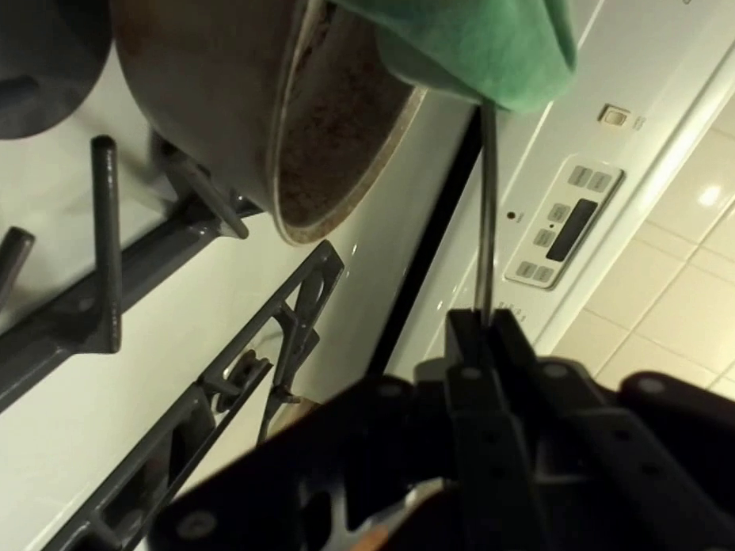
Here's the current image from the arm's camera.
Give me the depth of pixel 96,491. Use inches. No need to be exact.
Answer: Its depth is about 14 inches.
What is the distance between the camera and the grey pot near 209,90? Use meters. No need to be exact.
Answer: Around 0.15 meters.
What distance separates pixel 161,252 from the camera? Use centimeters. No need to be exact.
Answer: Around 28 centimeters.
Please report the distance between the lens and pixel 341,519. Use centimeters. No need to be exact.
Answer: I'd estimate 11 centimeters.
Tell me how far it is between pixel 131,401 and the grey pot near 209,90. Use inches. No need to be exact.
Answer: approx 10 inches
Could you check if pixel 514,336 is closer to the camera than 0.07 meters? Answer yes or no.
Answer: No
